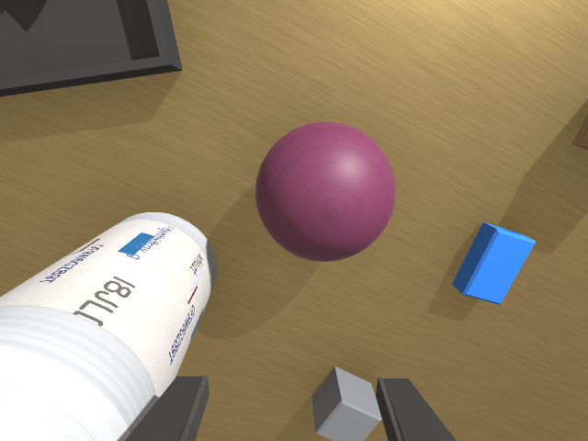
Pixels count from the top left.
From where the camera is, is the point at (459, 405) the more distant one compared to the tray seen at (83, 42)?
Yes.
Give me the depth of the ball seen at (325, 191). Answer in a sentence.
The ball seen at (325, 191) sits about 11.9 cm away.
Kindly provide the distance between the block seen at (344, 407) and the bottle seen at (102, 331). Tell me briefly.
About 15.3 cm, straight-line.
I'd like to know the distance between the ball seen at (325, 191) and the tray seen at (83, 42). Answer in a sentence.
I'd say 14.0 cm.
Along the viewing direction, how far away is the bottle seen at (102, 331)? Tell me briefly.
Maybe 9.4 cm.
